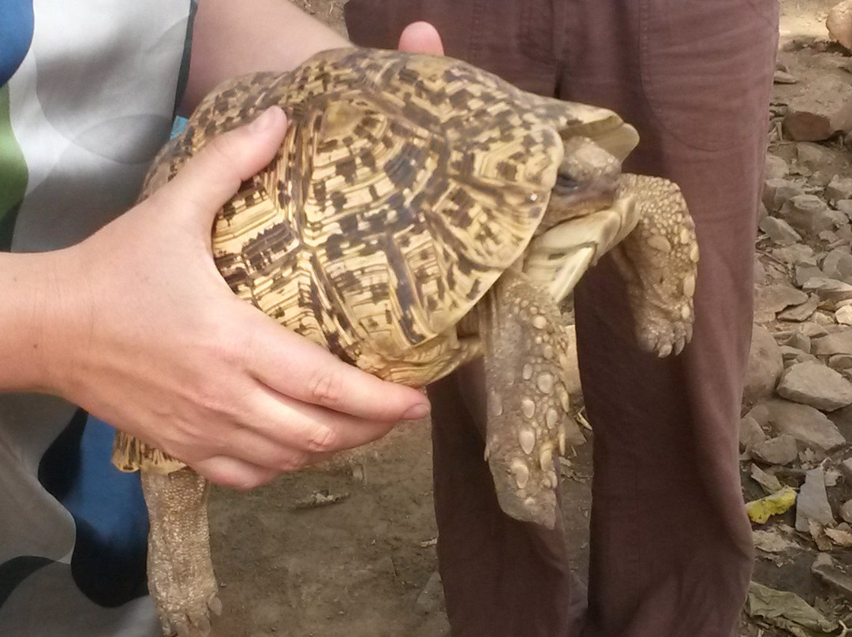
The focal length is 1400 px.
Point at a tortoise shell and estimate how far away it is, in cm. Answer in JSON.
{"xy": [382, 195], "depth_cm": 60.1}
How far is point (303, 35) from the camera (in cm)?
70.0
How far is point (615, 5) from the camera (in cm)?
71.5
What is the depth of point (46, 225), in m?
0.623
